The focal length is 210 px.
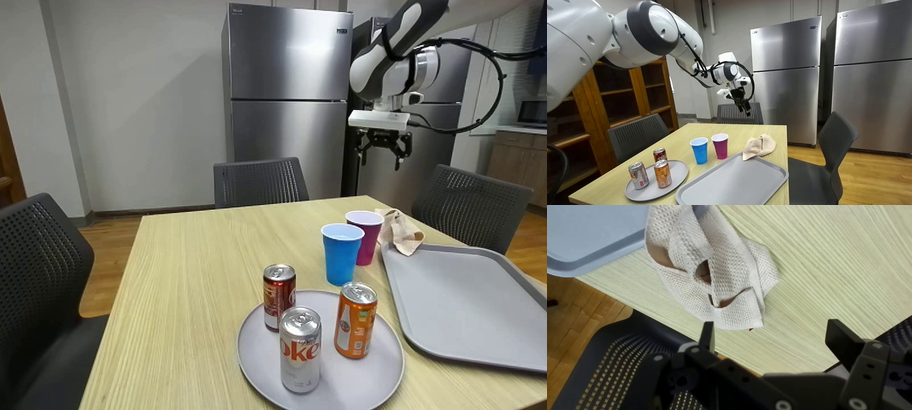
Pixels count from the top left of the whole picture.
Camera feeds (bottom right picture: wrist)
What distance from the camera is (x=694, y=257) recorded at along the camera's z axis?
0.887 ft

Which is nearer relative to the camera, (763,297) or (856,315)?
(763,297)

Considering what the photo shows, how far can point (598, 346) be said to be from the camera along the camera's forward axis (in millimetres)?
509

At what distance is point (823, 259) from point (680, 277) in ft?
0.807

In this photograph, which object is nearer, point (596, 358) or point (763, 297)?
point (763, 297)

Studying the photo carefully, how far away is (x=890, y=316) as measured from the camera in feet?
1.452

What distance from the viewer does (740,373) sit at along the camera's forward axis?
8.6 cm

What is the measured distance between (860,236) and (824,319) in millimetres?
170

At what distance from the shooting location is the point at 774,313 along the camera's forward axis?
420 mm

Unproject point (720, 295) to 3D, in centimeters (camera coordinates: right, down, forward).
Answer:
(-1.7, -1.5, 31.6)

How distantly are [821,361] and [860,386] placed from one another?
0.482 m

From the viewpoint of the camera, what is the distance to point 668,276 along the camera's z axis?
1.088ft

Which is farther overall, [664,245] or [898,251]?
[898,251]

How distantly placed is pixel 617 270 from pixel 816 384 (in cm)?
35.8

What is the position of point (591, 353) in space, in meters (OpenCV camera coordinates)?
(-0.331, 0.113, 0.492)

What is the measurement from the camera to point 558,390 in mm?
1692

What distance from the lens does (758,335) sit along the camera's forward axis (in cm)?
45.2
